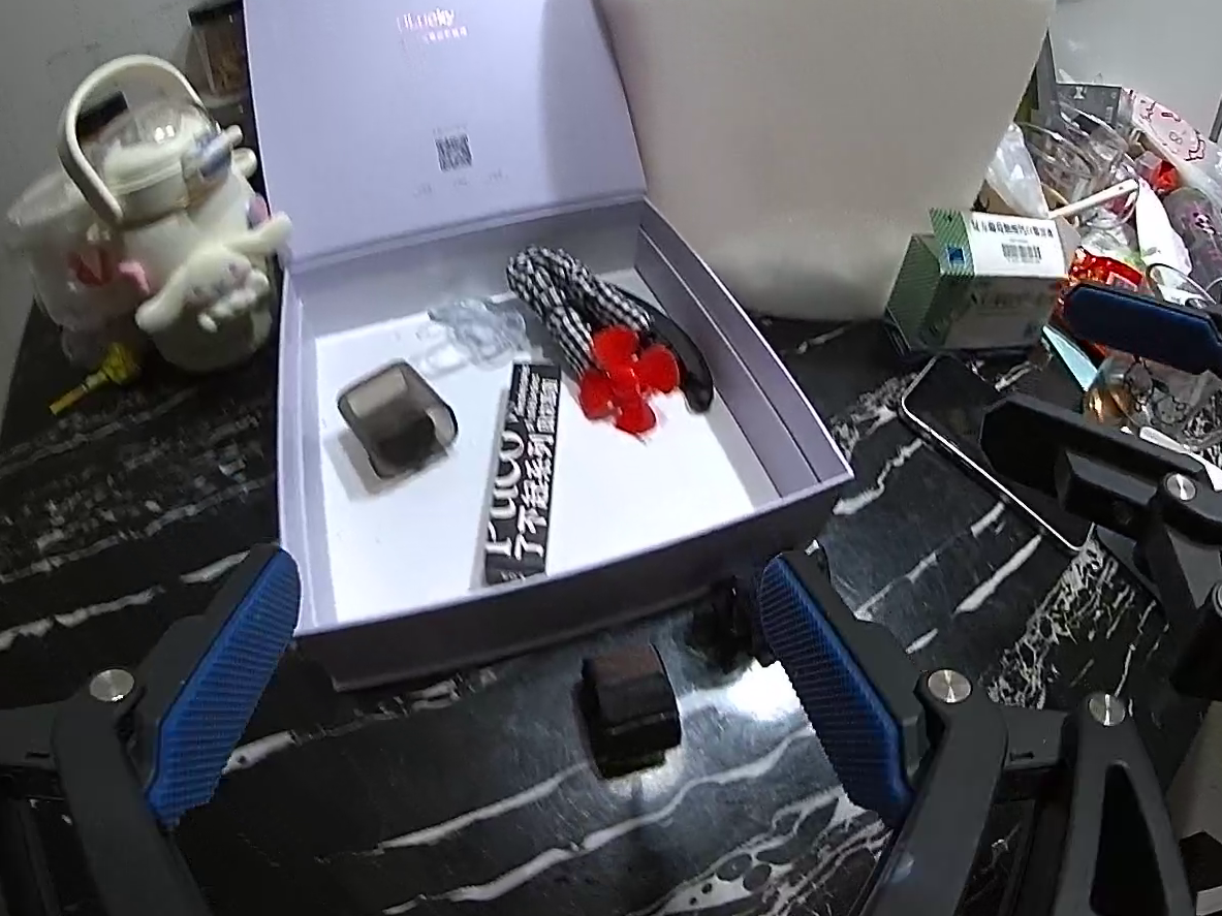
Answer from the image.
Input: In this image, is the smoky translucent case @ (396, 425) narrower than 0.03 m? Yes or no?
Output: no
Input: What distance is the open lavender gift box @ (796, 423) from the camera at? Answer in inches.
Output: 10.4 in
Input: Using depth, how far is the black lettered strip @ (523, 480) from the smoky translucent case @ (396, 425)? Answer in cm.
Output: 6.5 cm
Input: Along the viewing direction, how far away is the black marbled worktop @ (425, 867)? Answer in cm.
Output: 18.3 cm
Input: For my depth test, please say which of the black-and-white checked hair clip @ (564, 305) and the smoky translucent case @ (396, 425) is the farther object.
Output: the black-and-white checked hair clip
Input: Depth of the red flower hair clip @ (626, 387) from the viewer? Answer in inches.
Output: 12.3 in
